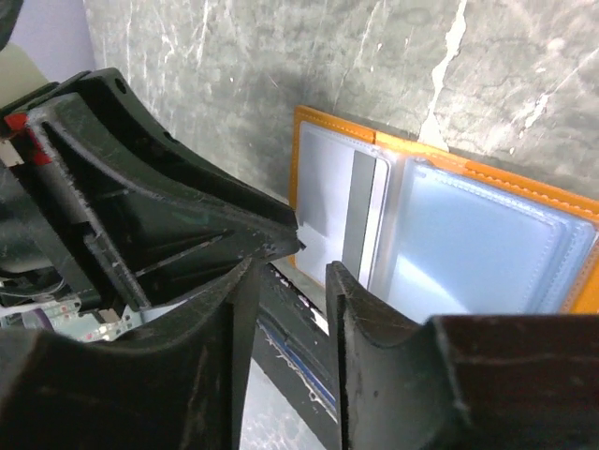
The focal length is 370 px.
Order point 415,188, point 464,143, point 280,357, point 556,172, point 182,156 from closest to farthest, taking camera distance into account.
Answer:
1. point 556,172
2. point 464,143
3. point 415,188
4. point 182,156
5. point 280,357

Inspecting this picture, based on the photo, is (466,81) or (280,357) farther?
(280,357)

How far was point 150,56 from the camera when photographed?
34.0cm

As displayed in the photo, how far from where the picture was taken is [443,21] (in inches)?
5.11

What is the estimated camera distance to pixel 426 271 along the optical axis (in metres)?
0.167

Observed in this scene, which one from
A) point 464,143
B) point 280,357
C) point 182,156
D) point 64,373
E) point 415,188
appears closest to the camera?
point 64,373

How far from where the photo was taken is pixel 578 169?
111mm

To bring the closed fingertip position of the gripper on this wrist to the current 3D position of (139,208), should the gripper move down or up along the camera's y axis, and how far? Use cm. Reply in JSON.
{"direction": "up", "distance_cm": 2.3}

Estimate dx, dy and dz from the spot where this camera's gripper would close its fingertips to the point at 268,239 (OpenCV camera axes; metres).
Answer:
(-0.016, -0.008, 0.033)

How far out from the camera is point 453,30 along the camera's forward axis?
0.128m

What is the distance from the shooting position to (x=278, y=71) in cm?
20.6

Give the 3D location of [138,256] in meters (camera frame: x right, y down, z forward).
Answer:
(-0.078, 0.016, 0.171)

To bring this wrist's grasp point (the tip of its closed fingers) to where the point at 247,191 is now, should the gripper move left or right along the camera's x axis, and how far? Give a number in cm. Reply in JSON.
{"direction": "left", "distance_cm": 2.9}

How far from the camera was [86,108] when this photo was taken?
0.470 ft

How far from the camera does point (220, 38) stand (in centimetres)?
24.2

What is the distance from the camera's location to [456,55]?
130 mm

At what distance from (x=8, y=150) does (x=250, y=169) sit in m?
0.148

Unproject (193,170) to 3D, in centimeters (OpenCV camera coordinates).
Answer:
(-5.8, -2.7, 18.8)

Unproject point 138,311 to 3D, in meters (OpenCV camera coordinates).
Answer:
(-0.084, 0.044, 0.183)

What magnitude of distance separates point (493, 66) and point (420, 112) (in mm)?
31

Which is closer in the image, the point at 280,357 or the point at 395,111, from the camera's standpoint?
the point at 395,111

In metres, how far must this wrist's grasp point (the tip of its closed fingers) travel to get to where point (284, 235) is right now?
0.038

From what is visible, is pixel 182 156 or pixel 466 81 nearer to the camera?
pixel 466 81

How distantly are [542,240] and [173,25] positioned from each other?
0.966ft

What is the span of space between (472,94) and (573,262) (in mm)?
66

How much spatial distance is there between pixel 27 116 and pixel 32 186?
29 mm

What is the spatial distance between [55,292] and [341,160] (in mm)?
158
